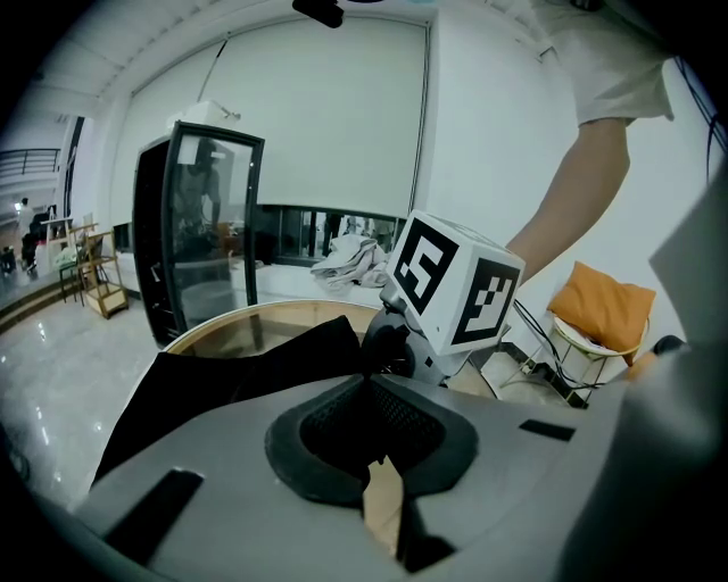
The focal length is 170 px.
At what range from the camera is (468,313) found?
0.274 ft

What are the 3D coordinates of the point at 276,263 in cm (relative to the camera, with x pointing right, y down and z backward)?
(-63.6, -19.8, -114.0)

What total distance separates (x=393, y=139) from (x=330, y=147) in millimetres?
380

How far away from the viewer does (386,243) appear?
44.94 inches

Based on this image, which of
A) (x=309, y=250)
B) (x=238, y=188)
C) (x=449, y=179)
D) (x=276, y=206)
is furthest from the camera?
(x=309, y=250)

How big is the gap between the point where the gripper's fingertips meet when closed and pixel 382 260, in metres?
0.813

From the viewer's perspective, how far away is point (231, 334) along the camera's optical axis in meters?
0.344

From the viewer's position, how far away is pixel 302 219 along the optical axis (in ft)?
3.606

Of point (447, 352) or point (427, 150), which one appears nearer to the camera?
point (447, 352)

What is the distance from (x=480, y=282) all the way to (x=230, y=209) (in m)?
0.871

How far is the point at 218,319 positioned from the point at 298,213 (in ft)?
3.204

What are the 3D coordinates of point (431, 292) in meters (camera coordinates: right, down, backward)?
(0.037, 0.001, -0.095)

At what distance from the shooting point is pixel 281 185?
0.903m

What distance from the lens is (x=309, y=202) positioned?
950 millimetres

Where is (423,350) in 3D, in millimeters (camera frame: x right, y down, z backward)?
(47, 50, -134)

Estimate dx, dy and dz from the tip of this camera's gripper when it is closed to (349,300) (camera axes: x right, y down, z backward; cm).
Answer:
(-9.6, -0.1, -80.8)

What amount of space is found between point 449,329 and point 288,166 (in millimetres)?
1221

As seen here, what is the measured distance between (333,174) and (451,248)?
1.085 metres

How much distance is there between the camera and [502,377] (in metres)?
0.871

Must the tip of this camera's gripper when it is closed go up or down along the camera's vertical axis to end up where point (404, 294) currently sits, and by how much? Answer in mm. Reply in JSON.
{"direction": "up", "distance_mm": 50}

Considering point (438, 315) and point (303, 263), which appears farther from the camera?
point (303, 263)

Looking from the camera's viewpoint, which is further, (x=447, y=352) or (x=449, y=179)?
(x=449, y=179)

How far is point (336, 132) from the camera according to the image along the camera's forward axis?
807mm

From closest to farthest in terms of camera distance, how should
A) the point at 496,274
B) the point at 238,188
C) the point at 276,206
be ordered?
the point at 496,274 < the point at 238,188 < the point at 276,206

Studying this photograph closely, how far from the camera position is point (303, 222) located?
1.104m

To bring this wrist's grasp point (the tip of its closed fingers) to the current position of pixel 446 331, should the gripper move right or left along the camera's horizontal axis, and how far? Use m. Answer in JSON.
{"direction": "right", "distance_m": 0.034}

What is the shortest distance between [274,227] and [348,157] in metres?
0.664
